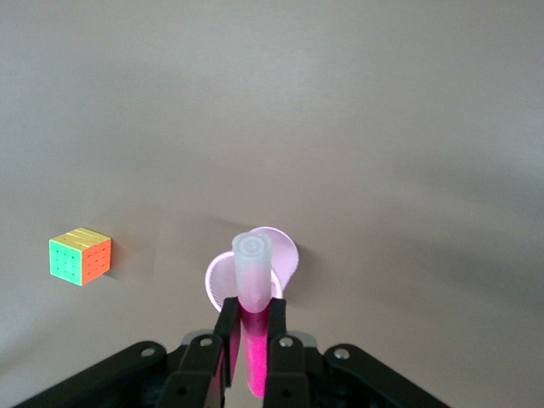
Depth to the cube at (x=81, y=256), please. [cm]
It's 47.3 cm away.
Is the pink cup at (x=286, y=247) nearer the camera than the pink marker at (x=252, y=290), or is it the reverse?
The pink marker is closer to the camera.
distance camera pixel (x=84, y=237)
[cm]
That's 50.8 cm.
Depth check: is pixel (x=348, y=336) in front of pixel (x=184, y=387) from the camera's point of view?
no
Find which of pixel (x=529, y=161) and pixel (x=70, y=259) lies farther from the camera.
Pixel (x=70, y=259), I'd say.
